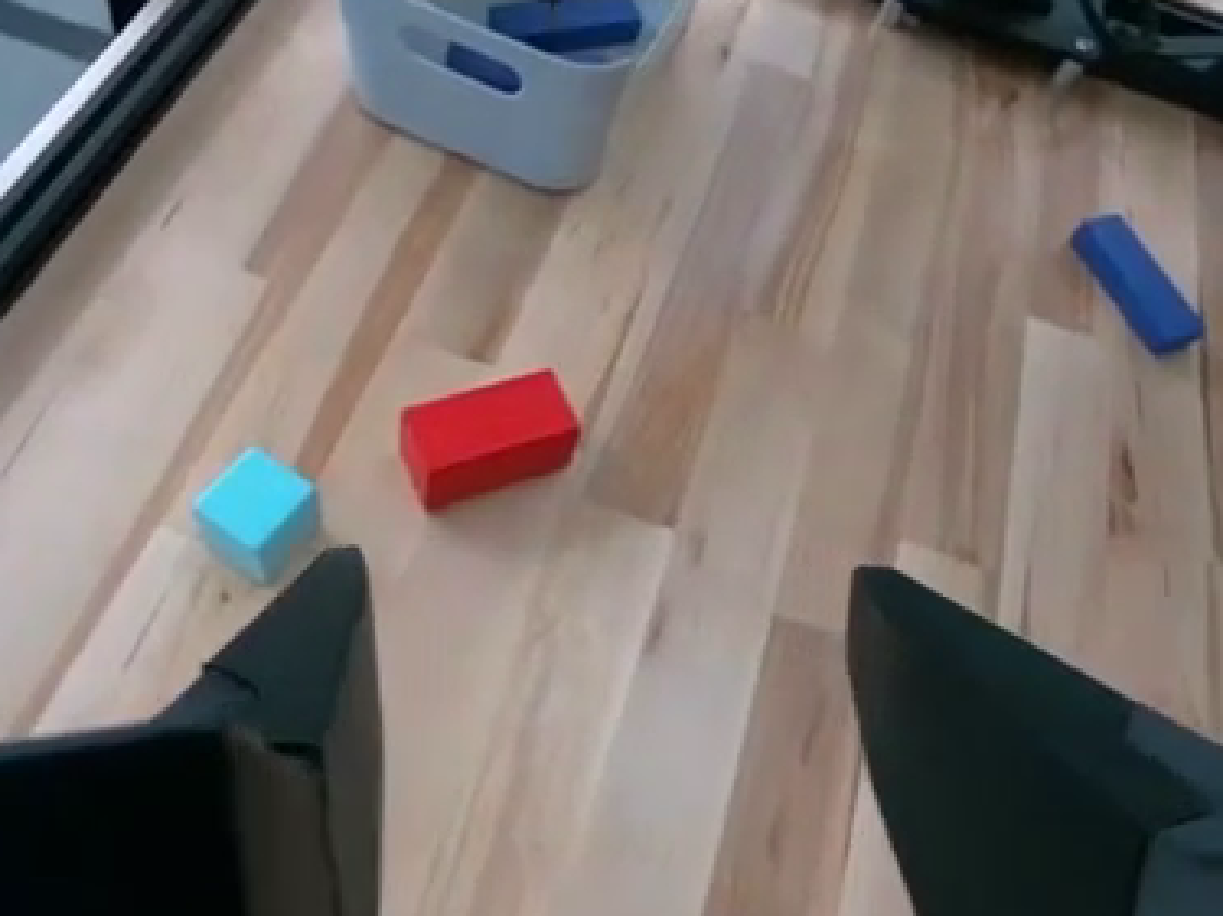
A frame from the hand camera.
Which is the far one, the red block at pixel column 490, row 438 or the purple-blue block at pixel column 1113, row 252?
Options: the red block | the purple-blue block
the purple-blue block

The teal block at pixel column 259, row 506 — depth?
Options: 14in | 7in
14in

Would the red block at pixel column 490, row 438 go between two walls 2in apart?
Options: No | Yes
Yes

